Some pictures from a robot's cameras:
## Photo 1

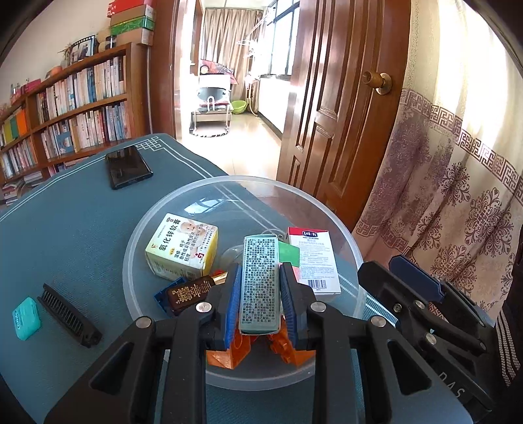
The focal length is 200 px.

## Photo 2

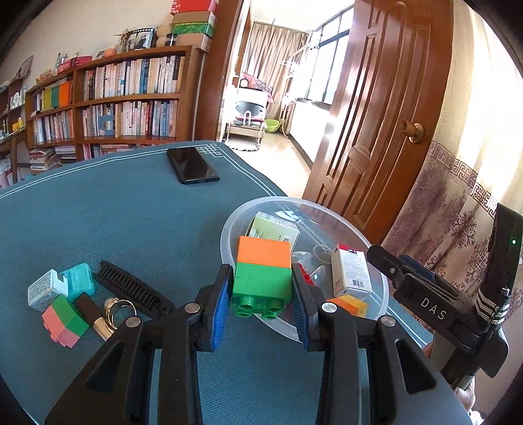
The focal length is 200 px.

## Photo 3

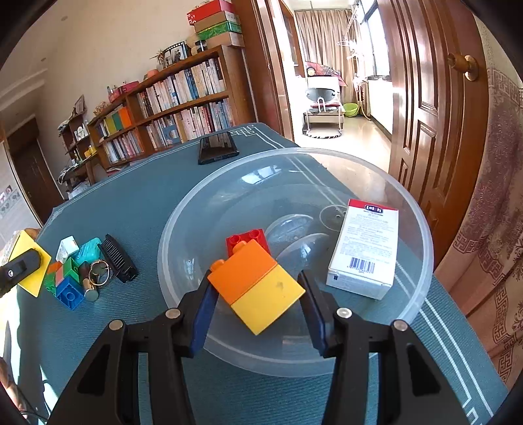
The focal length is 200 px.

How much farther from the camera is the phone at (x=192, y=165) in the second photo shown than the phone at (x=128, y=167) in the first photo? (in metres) 0.081 m
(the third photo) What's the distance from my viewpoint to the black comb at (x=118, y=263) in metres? 0.181 m
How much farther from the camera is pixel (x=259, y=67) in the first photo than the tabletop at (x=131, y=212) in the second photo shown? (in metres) 3.116 m
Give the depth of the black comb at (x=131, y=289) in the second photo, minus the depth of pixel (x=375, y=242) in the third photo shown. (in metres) 0.037 m
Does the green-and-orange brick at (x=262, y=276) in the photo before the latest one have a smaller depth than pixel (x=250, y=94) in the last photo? yes
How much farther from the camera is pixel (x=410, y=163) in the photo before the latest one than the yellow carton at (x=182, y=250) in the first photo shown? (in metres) 0.357 m
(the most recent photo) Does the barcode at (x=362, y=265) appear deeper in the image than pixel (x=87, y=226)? no
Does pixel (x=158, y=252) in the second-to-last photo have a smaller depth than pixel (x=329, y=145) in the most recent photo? yes
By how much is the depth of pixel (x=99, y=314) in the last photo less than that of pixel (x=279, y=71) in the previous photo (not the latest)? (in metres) 3.530 m
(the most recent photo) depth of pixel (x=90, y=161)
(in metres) 1.406 m
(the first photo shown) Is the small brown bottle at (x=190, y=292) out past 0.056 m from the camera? yes
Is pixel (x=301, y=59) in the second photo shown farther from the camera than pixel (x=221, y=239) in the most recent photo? yes
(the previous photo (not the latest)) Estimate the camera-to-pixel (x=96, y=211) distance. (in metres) 0.237 m
